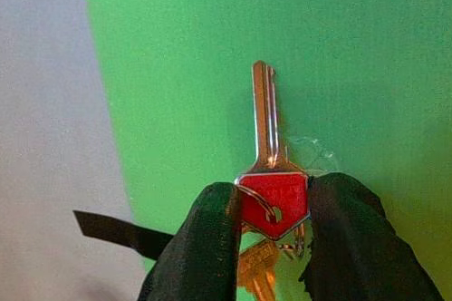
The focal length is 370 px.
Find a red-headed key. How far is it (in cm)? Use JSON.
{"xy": [279, 181], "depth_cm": 10.9}
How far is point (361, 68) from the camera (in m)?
0.089
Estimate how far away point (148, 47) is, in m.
0.130
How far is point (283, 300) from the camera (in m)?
0.124
